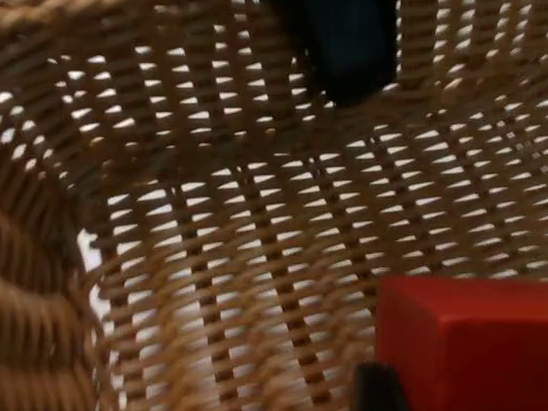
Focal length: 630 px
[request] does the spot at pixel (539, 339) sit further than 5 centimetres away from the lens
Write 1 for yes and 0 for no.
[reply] 1
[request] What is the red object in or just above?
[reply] a wicker basket
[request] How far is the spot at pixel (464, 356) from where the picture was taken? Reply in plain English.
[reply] I'd say 9 centimetres.
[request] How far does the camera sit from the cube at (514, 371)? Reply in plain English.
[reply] 9 centimetres, roughly.
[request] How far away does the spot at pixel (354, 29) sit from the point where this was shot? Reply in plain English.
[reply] It's roughly 18 centimetres from the lens.
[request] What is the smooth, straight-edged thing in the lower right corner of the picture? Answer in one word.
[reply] block
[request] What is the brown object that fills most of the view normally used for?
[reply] holding or carrying things
